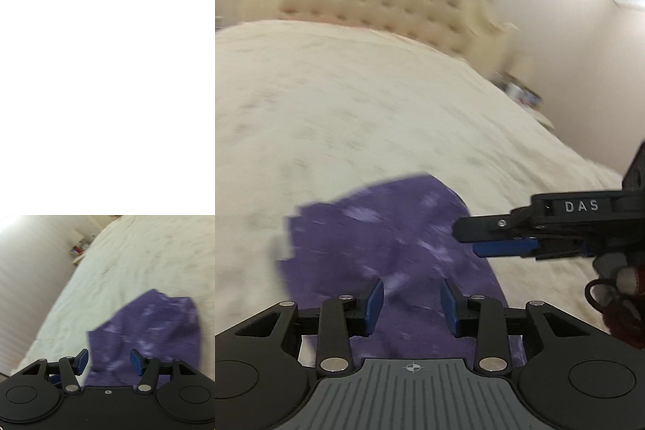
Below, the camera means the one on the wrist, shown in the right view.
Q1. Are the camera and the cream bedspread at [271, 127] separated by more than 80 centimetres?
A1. no

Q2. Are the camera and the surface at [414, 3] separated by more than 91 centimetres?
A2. yes

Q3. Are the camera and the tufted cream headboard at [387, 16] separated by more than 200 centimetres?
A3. no

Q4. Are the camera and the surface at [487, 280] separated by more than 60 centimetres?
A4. no

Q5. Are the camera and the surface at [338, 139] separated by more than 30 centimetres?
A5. yes

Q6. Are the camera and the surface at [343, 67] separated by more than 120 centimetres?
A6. no

